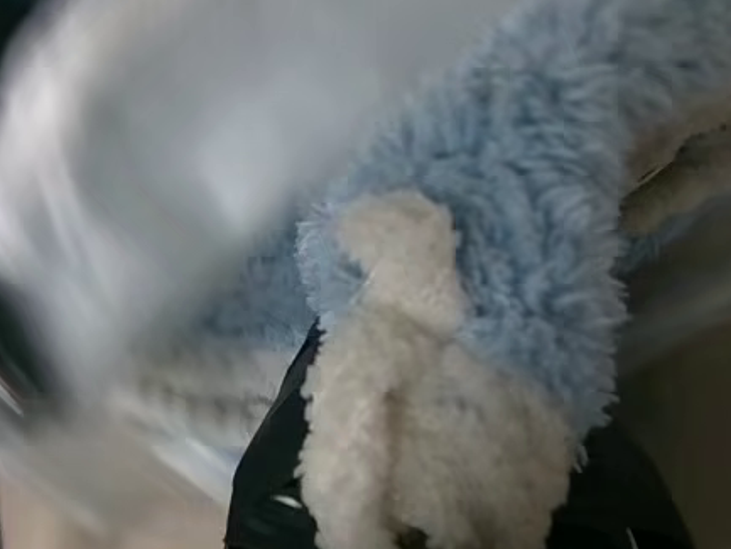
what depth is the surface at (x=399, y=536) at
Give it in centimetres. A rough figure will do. Looks like 6 centimetres.
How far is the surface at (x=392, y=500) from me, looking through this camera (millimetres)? 56 millimetres from the camera.
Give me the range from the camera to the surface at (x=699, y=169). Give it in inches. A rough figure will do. Close to 3 inches.
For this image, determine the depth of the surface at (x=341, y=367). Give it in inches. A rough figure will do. About 2 inches.
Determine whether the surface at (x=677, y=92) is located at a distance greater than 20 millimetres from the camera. yes
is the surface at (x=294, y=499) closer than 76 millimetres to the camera yes
